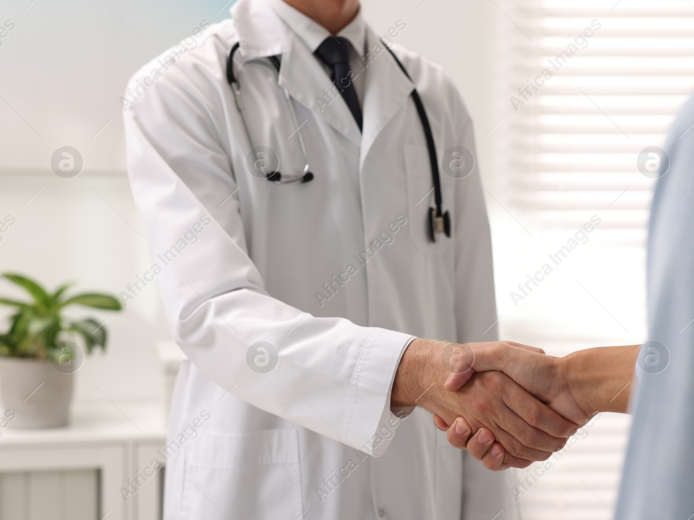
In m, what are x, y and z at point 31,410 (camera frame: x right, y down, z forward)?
(-0.82, 0.39, 1.66)

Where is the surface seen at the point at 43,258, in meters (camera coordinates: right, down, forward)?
(-0.93, 0.00, 1.96)

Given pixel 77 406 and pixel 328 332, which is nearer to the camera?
pixel 328 332

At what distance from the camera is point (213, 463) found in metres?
0.97

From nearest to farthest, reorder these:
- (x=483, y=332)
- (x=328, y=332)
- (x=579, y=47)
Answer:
(x=328, y=332), (x=483, y=332), (x=579, y=47)

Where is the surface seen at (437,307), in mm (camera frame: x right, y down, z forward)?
(164, 85, 1147)

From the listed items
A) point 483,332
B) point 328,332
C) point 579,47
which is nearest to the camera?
point 328,332

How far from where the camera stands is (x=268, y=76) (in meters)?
1.08

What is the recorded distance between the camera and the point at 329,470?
3.19 ft

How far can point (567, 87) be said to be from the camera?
5.86 ft

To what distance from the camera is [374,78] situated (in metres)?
1.14

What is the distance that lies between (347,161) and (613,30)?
106 centimetres

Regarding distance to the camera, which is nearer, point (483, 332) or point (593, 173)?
point (483, 332)

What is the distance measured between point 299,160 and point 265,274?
0.19 metres

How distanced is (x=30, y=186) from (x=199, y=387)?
123 cm

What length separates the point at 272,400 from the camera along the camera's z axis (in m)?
0.88

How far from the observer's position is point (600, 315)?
174cm

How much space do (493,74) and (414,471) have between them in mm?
1372

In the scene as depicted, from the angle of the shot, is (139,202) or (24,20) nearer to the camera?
(139,202)

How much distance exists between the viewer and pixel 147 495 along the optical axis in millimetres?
1668

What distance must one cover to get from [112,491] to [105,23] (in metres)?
1.33

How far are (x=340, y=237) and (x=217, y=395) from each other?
32 cm

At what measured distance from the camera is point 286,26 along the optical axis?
1103 mm
